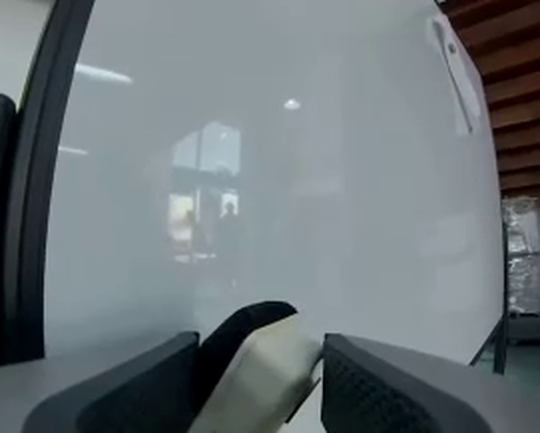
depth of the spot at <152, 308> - 140 mm
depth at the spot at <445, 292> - 429 mm
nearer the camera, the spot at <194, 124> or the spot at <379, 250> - The spot at <194, 124>
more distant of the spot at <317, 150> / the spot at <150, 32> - The spot at <317, 150>
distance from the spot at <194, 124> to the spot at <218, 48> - 58 mm
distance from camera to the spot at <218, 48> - 173 mm
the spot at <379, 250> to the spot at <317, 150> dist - 127 mm
